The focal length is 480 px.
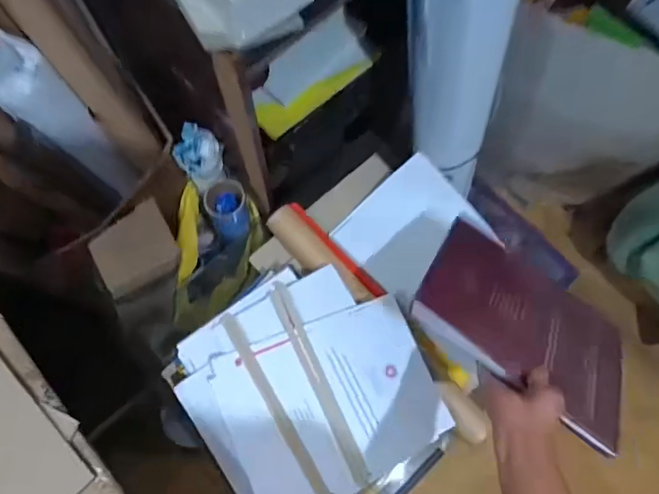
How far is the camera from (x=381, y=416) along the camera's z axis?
2.258ft

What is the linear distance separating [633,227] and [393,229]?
2.095ft

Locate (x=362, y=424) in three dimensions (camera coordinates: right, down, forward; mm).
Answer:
(46, 253, 683)

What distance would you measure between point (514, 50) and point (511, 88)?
8.8cm

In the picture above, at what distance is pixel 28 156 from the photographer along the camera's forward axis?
72.2 centimetres

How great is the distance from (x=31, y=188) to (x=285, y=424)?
545 millimetres

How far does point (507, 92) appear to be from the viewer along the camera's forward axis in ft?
3.801

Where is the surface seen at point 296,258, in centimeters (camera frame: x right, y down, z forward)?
(-5.9, 2.1, 83.7)

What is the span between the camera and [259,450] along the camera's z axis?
2.238 feet

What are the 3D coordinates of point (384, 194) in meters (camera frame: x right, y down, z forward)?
(0.099, -0.095, 0.873)

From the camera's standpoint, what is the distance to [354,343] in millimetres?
722

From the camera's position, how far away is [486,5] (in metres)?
0.545

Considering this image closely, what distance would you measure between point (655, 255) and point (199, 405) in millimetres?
1023

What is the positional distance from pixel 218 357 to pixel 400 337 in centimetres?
27.6

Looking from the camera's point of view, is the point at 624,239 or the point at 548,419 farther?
the point at 624,239

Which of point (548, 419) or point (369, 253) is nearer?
point (548, 419)

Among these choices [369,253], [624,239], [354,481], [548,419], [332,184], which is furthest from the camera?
[624,239]

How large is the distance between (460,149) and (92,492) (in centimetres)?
71.7

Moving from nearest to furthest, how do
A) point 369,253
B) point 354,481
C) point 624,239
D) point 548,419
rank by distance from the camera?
point 548,419 → point 354,481 → point 369,253 → point 624,239

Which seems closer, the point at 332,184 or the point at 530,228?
the point at 332,184

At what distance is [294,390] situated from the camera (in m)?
0.693

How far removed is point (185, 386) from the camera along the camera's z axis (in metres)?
0.696

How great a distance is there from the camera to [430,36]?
1.962 feet
